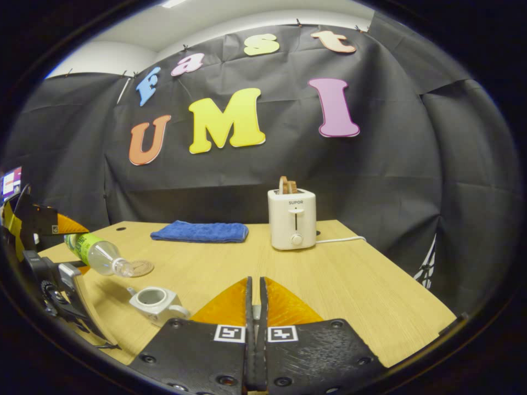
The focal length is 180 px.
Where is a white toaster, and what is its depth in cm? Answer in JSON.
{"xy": [290, 206], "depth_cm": 42.9}
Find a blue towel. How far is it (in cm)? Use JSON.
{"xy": [183, 231], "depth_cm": 59.0}
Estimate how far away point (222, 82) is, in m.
0.650
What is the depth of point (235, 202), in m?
0.700
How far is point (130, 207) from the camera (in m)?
0.829
